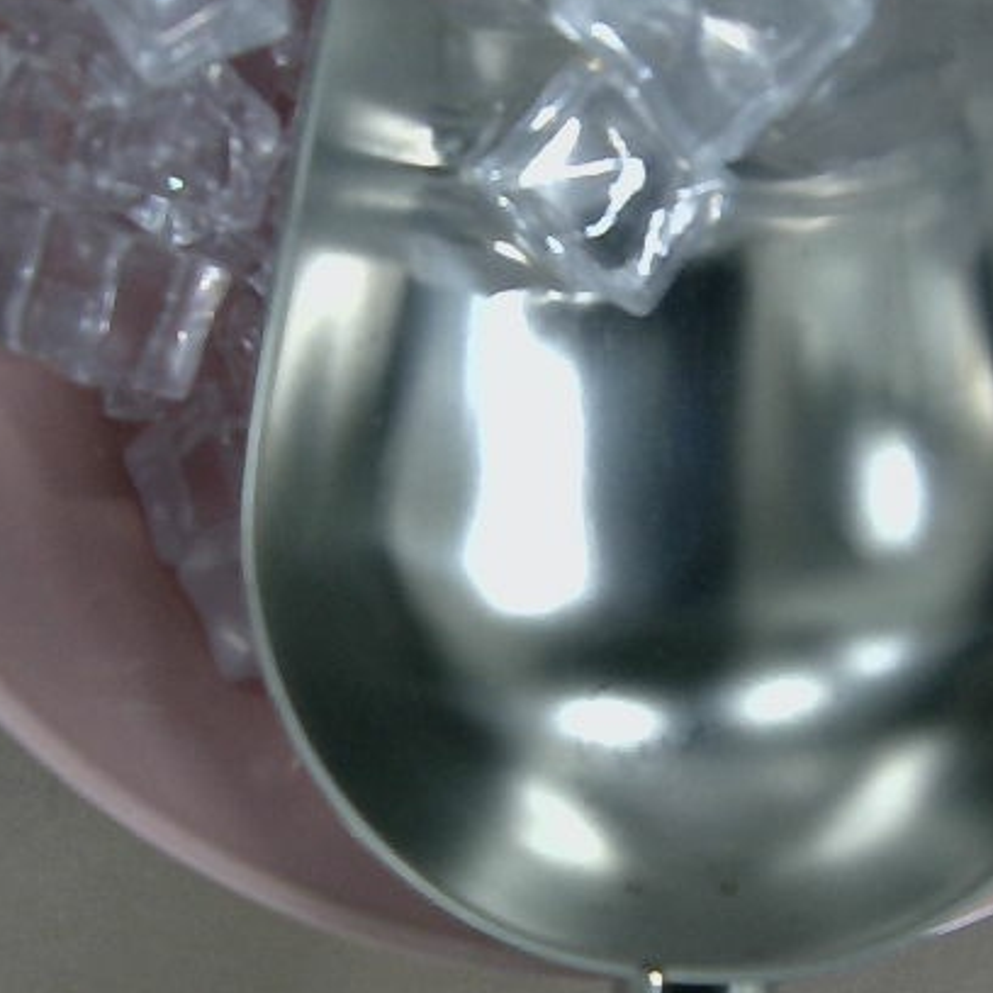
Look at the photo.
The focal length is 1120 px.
> How wide does the ice at column 641, row 217 measure?
Options: 21.9 centimetres | 5.3 centimetres | 2.6 centimetres | 10.8 centimetres
2.6 centimetres
> need distance the scoop at column 707, row 631 to the ice at column 641, row 217
Options: 10.3 centimetres | 5.2 centimetres
5.2 centimetres
